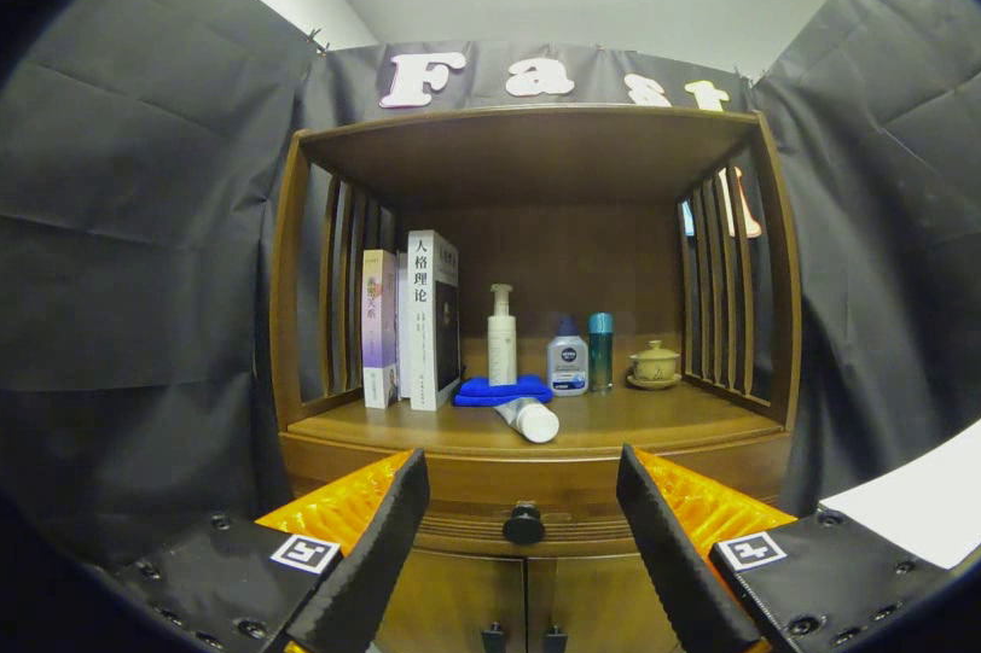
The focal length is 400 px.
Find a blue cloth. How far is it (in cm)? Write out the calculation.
Location: (474, 395)
Opposite edges: (456, 393), (548, 388)
Size in pixels = √((548 - 456)² + (393 - 388)²) = 92 px
Physical size ≈ 12.8 cm
Distance = focal length · physical size / size in pixels = 400 · 12.8 / 92 = 55.7 cm
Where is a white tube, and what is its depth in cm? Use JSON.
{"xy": [527, 417], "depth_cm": 36.2}
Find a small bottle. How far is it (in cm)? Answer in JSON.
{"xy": [564, 350], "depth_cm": 57.6}
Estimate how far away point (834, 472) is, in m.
0.74
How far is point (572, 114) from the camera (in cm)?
38.7
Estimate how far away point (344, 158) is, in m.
0.45
